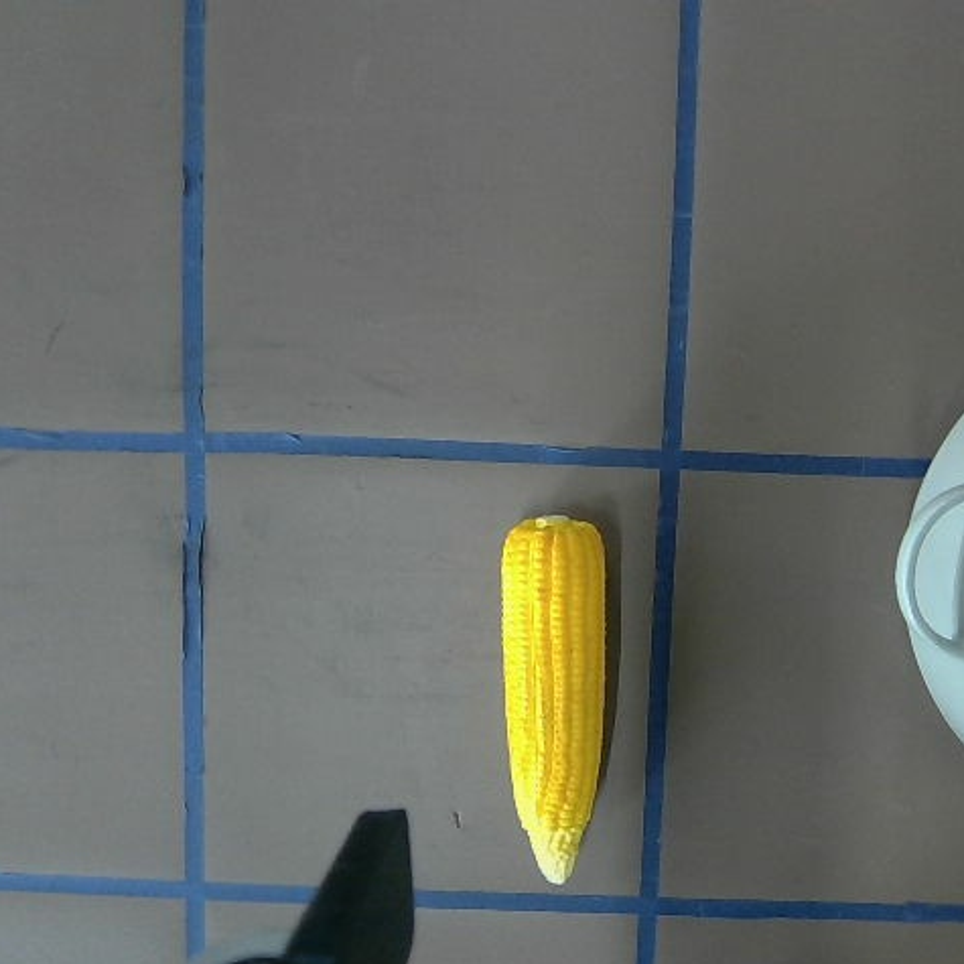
<question>Distance from the jaw tips to the corn at [555, 559] along the approach axis? Report lengths in mm.</question>
<answer>275 mm</answer>
<question>Horizontal alignment with the corn at [555, 559] requires moving which way, left or right?</question>
<answer>left</answer>
